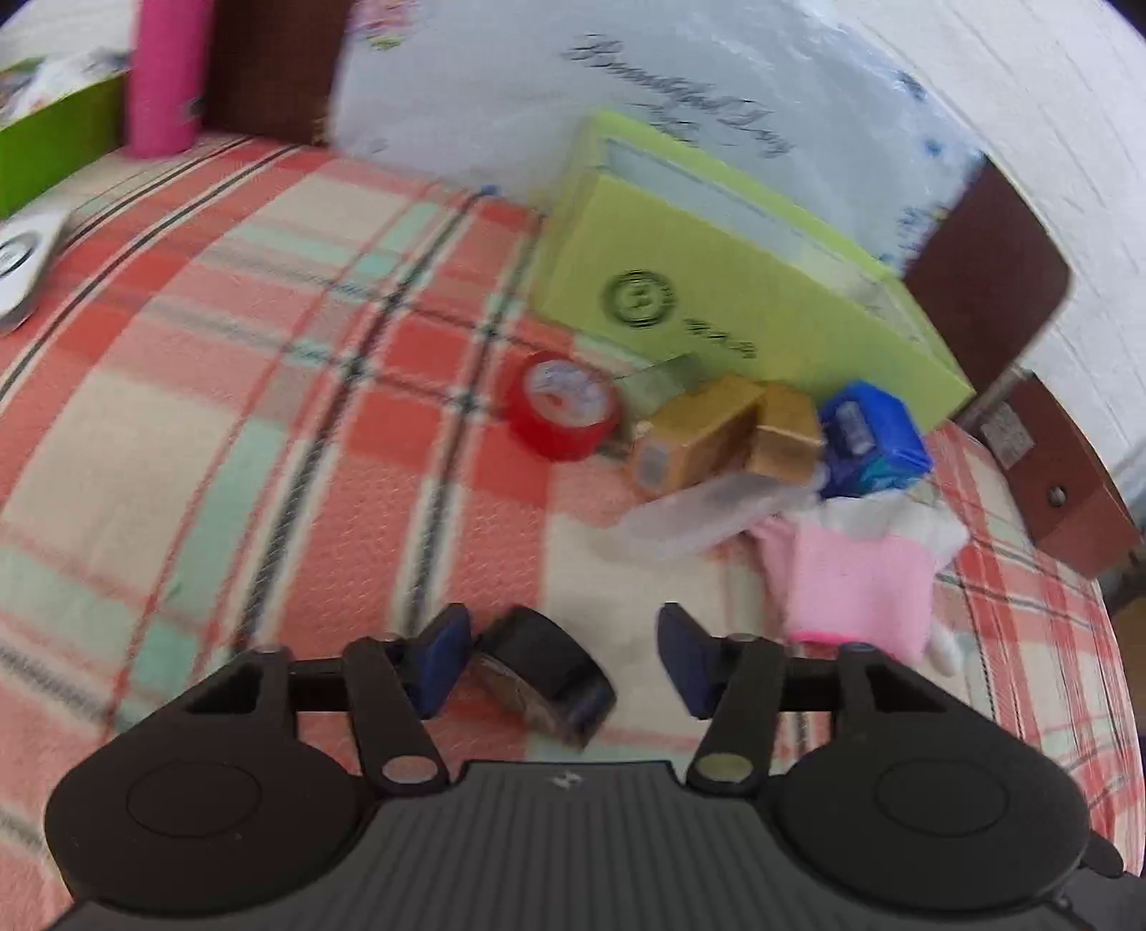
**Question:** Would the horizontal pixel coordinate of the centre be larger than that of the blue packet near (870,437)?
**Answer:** no

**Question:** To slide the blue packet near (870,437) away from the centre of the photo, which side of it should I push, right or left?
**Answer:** left

